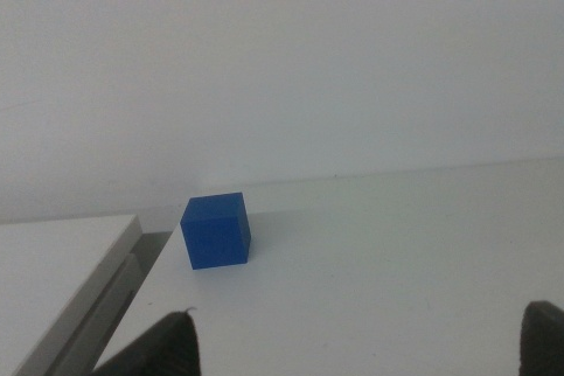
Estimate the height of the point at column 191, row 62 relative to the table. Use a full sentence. The point at column 191, row 62 is 14.9 centimeters above the table.
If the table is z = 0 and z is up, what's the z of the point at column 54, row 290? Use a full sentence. Relative to the table, the height of the point at column 54, row 290 is 0.0 centimeters.
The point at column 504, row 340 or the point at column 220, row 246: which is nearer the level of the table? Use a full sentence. Of the point at column 504, row 340 and the point at column 220, row 246, the point at column 504, row 340 is lower.
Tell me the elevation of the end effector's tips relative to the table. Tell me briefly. The fingertips are 18.0 centimeters off the table.
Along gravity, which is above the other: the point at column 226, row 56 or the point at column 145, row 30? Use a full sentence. The one that's higher is the point at column 145, row 30.
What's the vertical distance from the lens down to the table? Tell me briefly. The lens's height over the table is 26.4 centimeters.
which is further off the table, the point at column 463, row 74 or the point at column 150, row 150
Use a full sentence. Of the point at column 463, row 74 and the point at column 150, row 150, the point at column 463, row 74 is higher.
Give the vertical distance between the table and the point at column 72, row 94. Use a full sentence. Relative to the table, the height of the point at column 72, row 94 is 12.6 centimeters.
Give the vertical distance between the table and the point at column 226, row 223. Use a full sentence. Relative to the table, the height of the point at column 226, row 223 is 4.5 centimeters.
